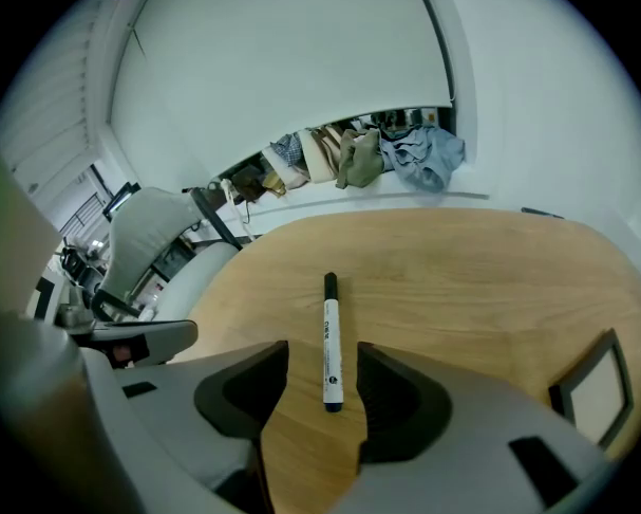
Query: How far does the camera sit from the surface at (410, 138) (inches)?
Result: 23.0in.
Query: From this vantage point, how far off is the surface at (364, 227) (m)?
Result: 0.269m.
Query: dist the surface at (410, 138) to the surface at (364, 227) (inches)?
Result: 26.5in.
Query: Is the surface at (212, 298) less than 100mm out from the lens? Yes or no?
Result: No.
